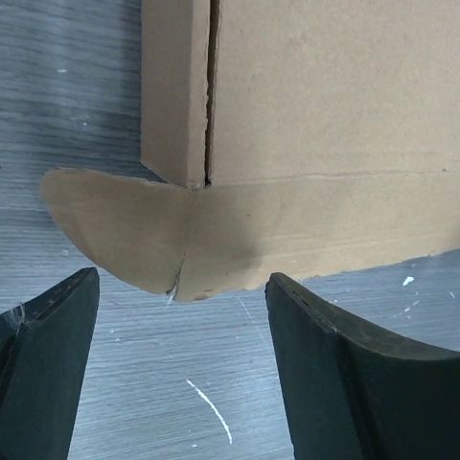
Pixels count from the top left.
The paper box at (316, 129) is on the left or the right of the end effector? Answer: right
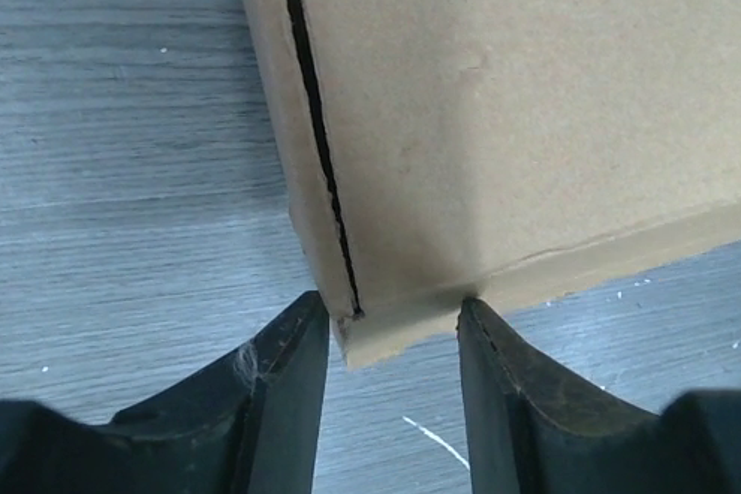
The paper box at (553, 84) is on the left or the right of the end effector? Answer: right
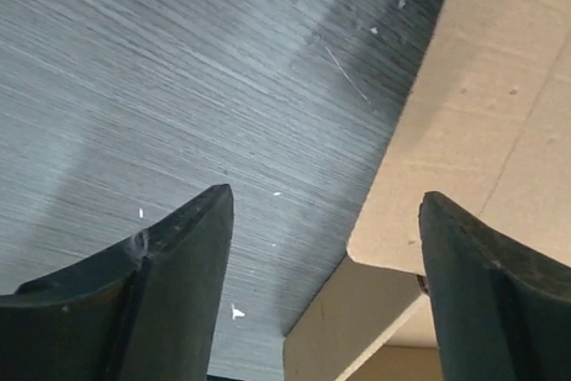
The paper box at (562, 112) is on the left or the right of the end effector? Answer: right
